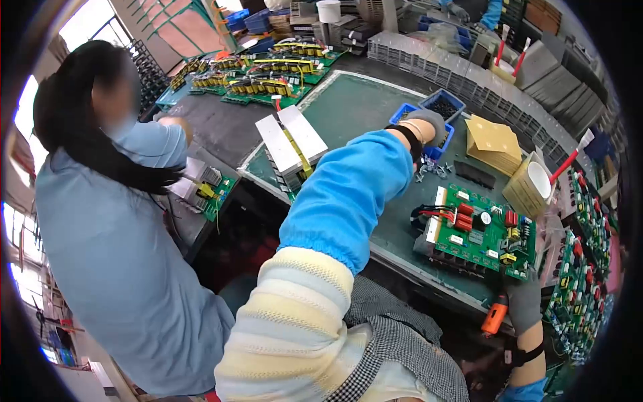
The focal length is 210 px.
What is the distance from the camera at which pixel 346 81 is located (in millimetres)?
605

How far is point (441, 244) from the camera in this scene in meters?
0.269

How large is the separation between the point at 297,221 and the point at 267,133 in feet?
0.922

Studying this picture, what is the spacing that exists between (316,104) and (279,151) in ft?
0.876

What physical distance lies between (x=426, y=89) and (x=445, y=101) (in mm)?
106

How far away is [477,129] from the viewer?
0.378 m

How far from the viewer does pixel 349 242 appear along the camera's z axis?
0.201 metres

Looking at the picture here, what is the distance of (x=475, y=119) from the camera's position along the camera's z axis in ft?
1.274

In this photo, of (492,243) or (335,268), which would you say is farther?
(492,243)

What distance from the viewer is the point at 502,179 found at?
1.244ft

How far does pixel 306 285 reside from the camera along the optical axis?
162 mm

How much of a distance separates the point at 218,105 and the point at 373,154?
2.353 feet

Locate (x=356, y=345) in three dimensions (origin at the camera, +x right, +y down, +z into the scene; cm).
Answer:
(3.6, 14.7, 16.4)

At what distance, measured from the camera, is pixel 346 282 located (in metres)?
0.185

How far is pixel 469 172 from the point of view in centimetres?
40.8

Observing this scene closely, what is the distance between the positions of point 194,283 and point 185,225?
228 mm

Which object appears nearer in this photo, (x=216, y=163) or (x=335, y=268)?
(x=335, y=268)

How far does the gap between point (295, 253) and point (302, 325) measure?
69 millimetres

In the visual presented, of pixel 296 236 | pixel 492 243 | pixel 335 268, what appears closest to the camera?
pixel 335 268

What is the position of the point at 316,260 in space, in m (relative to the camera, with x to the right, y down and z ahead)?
(-0.003, 0.056, 0.179)

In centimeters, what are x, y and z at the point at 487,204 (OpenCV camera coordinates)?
(30.1, 1.1, 27.9)

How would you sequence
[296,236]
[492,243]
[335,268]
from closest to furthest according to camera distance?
[335,268], [296,236], [492,243]
